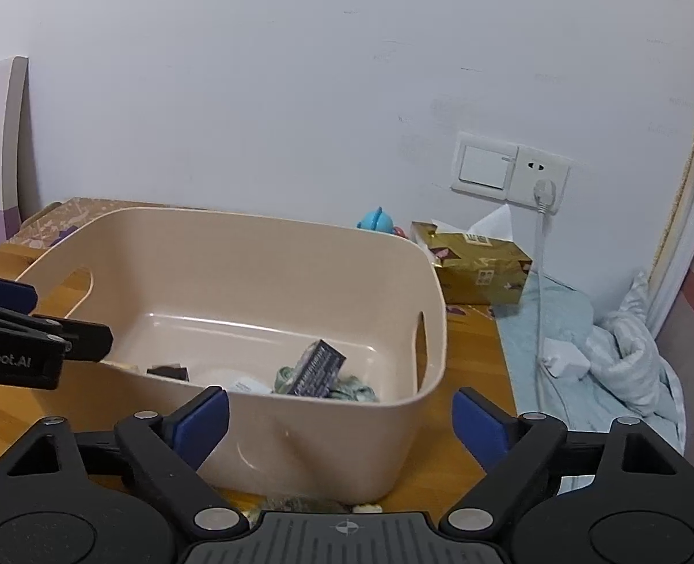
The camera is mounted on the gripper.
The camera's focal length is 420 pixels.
Prompt: Tell me whether the spot at pixel column 246, row 15 is closer to the camera than the spot at pixel column 64, row 99. Answer in JSON.
Response: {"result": true}

Prompt: Distance of the spot at pixel column 516, row 227 from the lens in cm? Answer in JSON.
Response: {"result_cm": 62.2}

Prompt: Work out which of the spot at pixel column 132, row 157 and the spot at pixel column 632, row 2 is closer to the camera. Answer in JSON.
Response: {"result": "spot at pixel column 632, row 2"}

Prompt: how far the spot at pixel column 132, row 157 from the spot at pixel column 632, row 2
[cm] Answer in JSON.
Response: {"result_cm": 83.2}

Prompt: Find the depth of the spot at pixel column 527, row 75. [cm] Answer in JSON.
Response: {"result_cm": 51.3}

Prompt: Tell me the distance from the viewpoint to the spot at pixel column 376, row 58. [cm] Answer in JSON.
Response: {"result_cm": 53.5}

